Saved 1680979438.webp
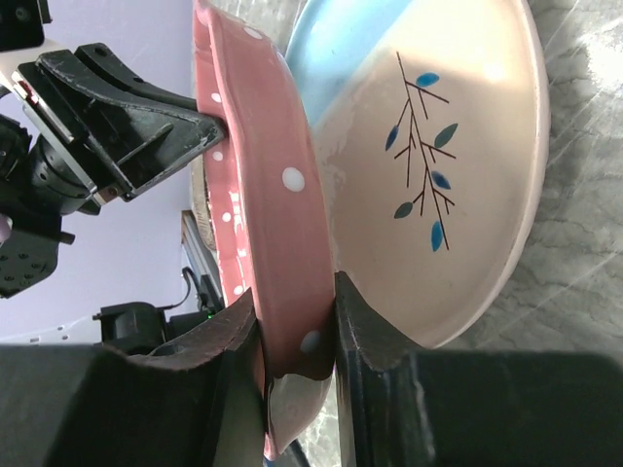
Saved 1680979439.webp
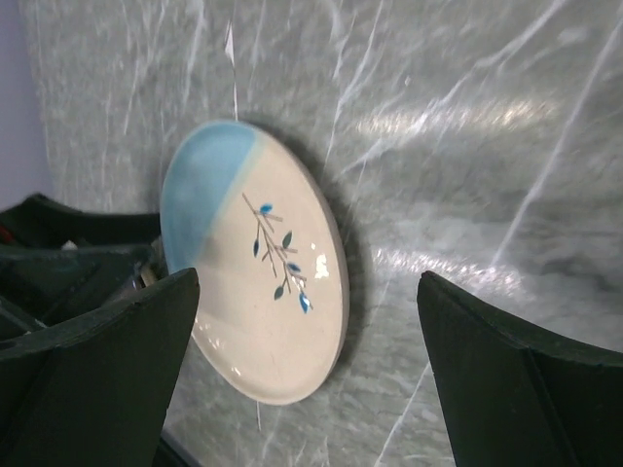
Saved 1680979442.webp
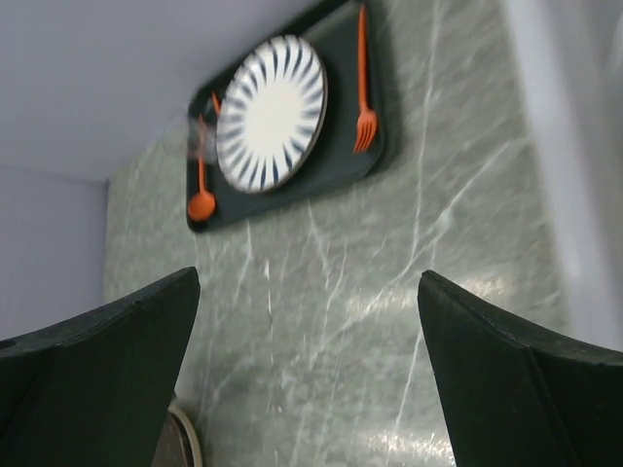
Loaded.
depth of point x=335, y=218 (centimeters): 42.0
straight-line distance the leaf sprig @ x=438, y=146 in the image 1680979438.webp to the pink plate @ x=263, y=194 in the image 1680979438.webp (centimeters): 8.9
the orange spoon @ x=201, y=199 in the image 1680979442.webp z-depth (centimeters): 57.0
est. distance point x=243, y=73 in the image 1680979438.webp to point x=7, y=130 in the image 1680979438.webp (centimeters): 26.9
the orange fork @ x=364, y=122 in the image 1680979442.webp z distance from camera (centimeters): 39.9
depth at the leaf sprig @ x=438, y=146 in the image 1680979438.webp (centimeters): 15.6
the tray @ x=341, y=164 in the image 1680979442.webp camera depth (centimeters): 42.1
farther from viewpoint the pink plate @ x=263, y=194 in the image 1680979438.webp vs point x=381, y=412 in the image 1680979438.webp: pink plate @ x=263, y=194 in the image 1680979438.webp
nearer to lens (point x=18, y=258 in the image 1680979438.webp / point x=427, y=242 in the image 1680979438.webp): point x=427, y=242 in the image 1680979438.webp
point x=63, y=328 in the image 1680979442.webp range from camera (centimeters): 8.8
